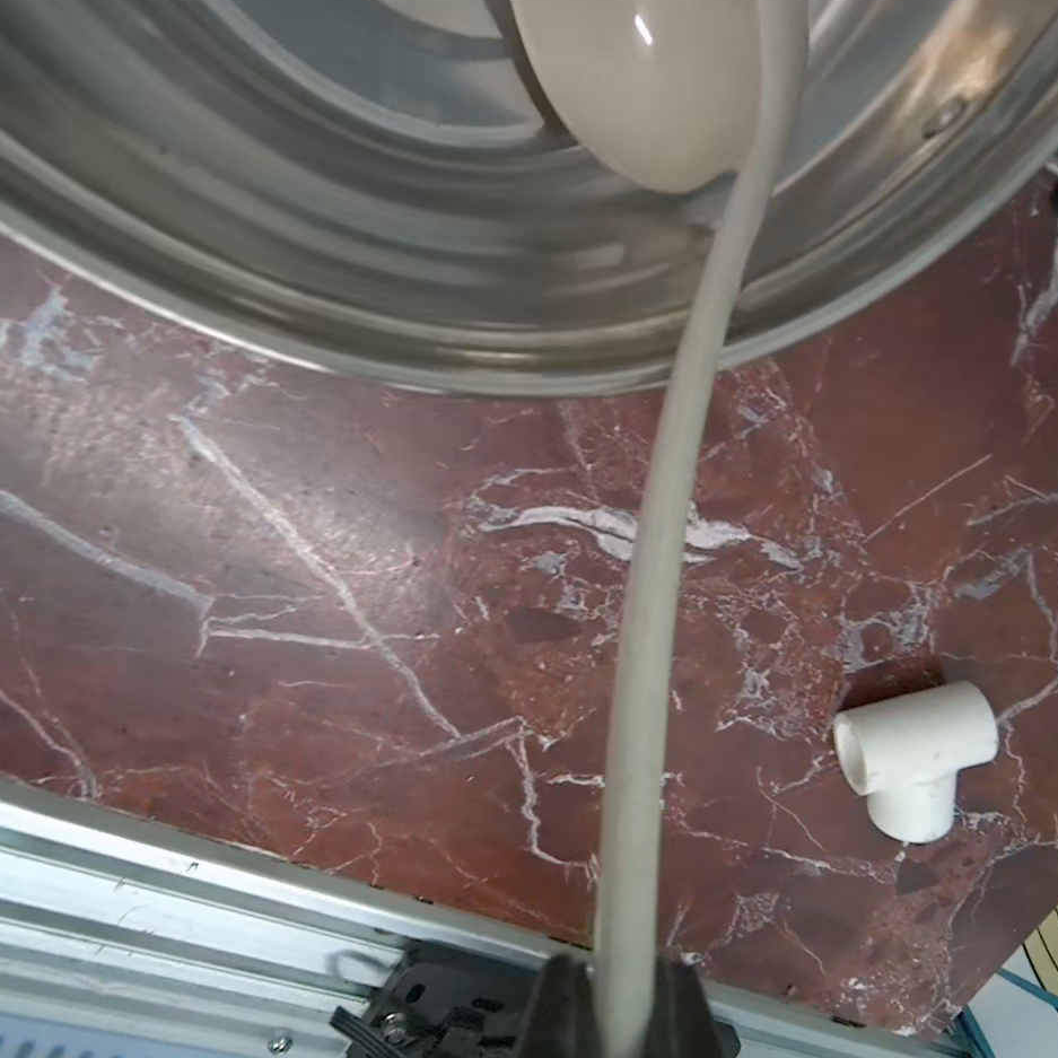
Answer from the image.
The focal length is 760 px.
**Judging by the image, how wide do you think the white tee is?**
Approximately 2.6 inches

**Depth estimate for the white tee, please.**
Approximately 12.7 inches

